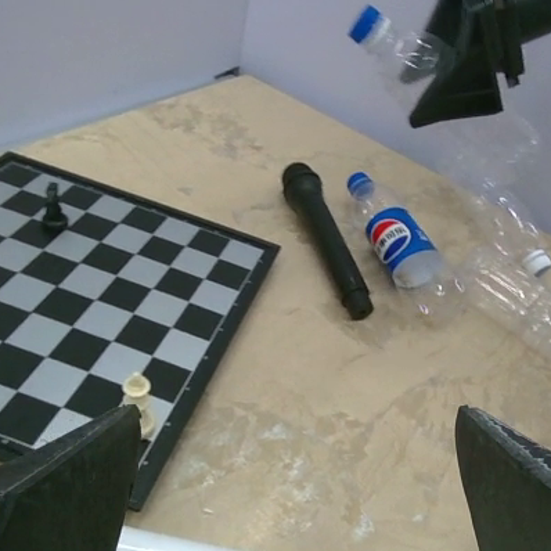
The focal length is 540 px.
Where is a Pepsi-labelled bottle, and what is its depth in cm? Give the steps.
Position in the image: (420, 272)
Edge pixels: (382, 260), (422, 231)
Size in the image = √((422 − 382)² + (260 − 231)²) = 49 px
Real size ≈ 5.4 cm
Distance from the camera = focal length × real size / size in the image = 540 × 5.4 / 49 = 59.5 cm
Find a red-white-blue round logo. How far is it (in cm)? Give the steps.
Position in the image: (389, 236)
Edge pixels: (376, 250), (403, 222)
Size in the image = √((403 − 376)² + (250 − 222)²) = 39 px
Real size ≈ 4.2 cm
Distance from the camera = focal length × real size / size in the image = 540 × 4.2 / 39 = 58.2 cm
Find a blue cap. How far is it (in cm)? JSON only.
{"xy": [370, 15], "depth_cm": 44.4}
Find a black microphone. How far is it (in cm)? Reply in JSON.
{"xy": [303, 187], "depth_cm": 63.5}
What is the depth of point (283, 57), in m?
0.894
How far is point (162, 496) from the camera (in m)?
0.385
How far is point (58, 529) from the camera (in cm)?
10.2
